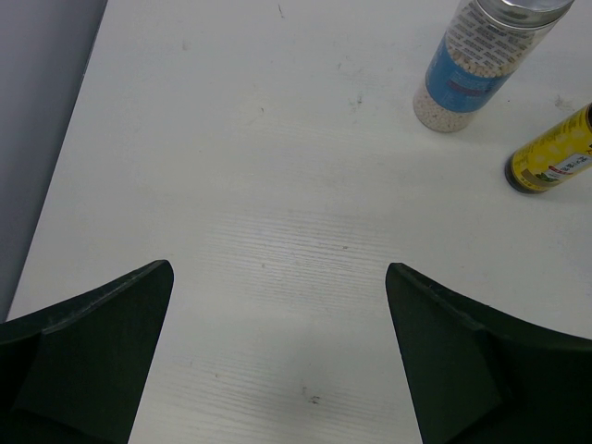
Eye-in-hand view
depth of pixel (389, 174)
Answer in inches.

13.1

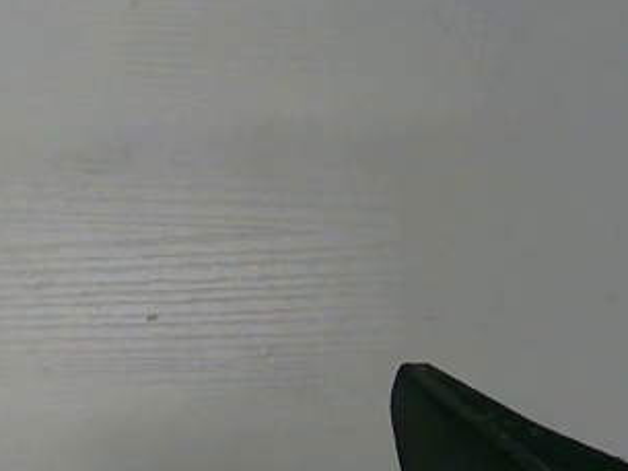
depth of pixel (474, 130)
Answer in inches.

12.7

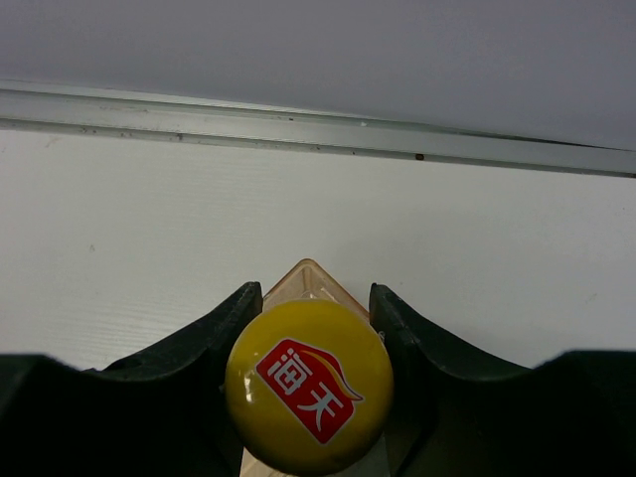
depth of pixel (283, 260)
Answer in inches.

11.0

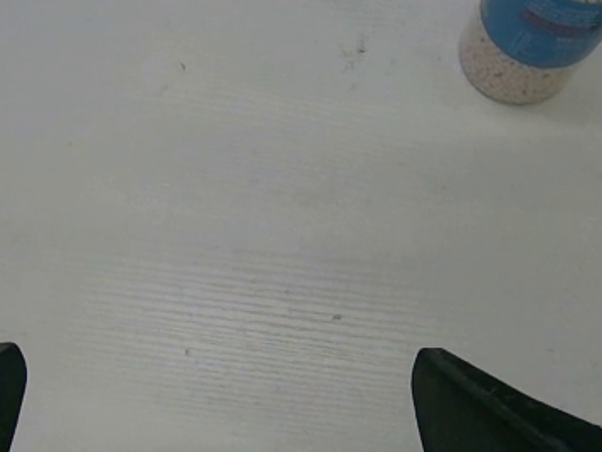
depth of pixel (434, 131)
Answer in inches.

13.7

